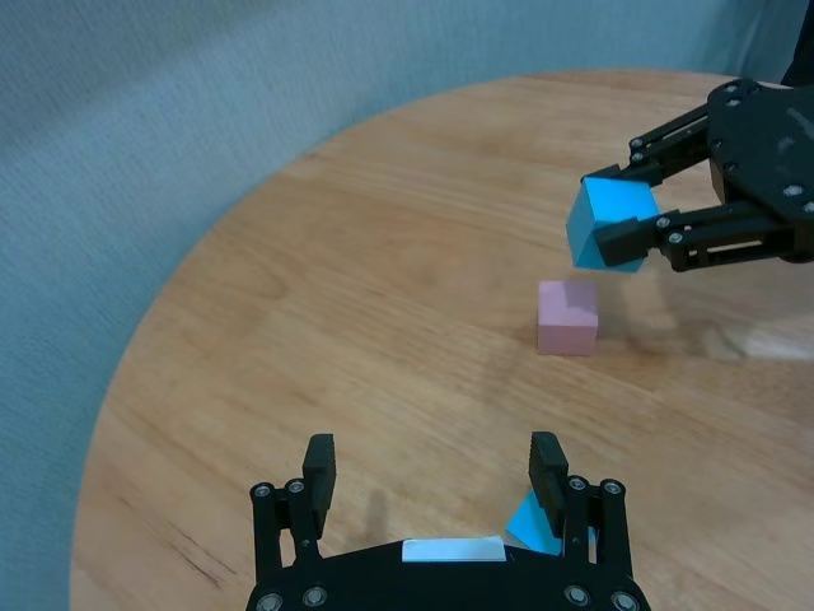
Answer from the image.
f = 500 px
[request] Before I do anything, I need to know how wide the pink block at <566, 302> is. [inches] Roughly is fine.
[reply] approx. 1 inch
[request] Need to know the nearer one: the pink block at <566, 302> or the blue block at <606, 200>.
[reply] the blue block
